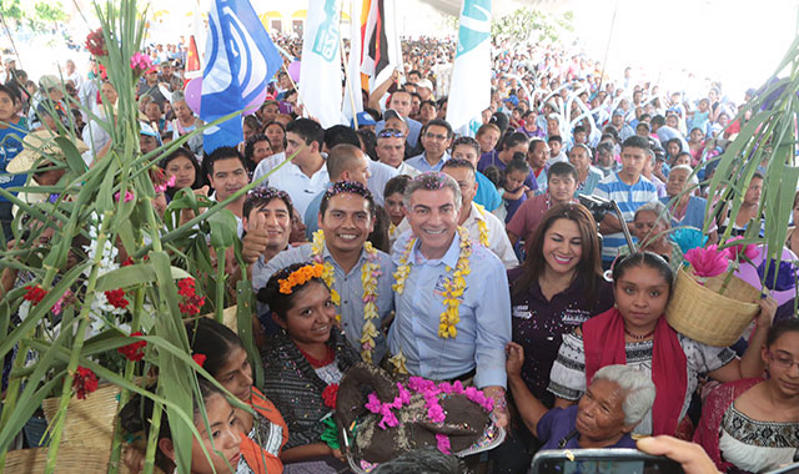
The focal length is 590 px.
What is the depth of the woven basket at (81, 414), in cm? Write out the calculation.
Edge pixels: (42, 405), (118, 405)
Actual size ≈ 17.2 cm
Apparent size = 118 − 42 = 76 px
Distance = focal length × actual size / apparent size = 590 × 17.2 / 76 = 133.5 cm
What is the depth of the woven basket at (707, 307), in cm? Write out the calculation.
Edge pixels: (672, 292), (757, 315)
Actual size ≈ 33.4 cm
Apparent size = √((757 − 672)² + (315 − 292)²) = 88 px
Distance = focal length × actual size / apparent size = 590 × 33.4 / 88 = 223.9 cm
